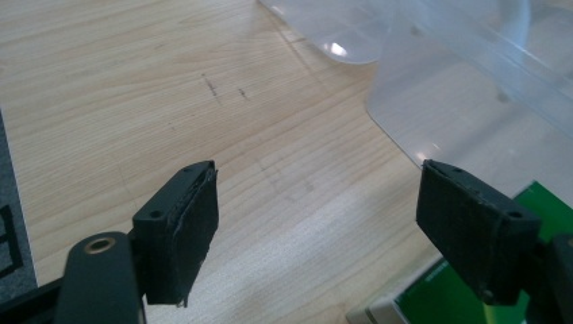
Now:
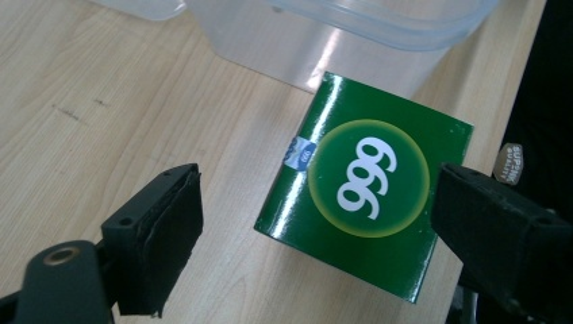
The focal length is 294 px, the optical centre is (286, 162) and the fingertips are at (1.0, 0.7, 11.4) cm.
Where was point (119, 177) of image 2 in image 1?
[219, 162]
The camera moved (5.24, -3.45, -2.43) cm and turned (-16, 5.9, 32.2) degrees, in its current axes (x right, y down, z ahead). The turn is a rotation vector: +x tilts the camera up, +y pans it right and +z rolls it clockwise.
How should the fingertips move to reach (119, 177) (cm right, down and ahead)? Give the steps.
In image 1: (219, 162)
Lens distortion: small
Corrected for the turn = (219, 162) rotated by (16, -5.9, -32.2) degrees = (174, 128)
Disparity in x = 174 - 119 = 55 px
Pixels from centre = 174 - 286 = -112 px
Depth = (focal length × move right - pixels from centre × move ahead) / disparity = (294 × 5.24 - (-112) × (-2.43)) / 55 = (1540.56 - 272.16) / 55 = 1268.4 / 55 = 23.1 cm
Right of the camera = (x - centre x) × depth / focal length = (119 - 286) × 23.1 / 294 = -13.1 cm
Down from the camera = (y - centre y) × depth / focal length = (177 - 162) × 23.1 / 294 = 1.2 cm
From the fingertips = (right, down, depth) - fingertips = (-13.1, 1.2, 23.1) - (1.0, 0.7, 11.4) = (-14.1, 0.5, 11.7) cm
Would closing now pinch that exact spot? no
